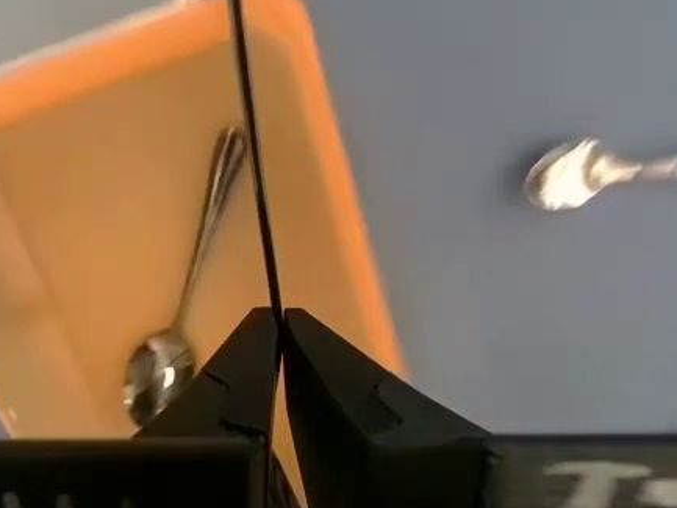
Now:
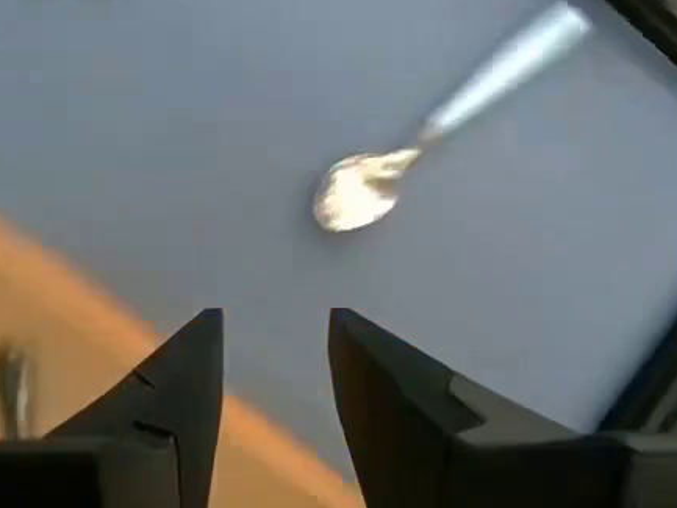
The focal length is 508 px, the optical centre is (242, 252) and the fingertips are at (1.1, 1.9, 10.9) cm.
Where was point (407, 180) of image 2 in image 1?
[610, 189]
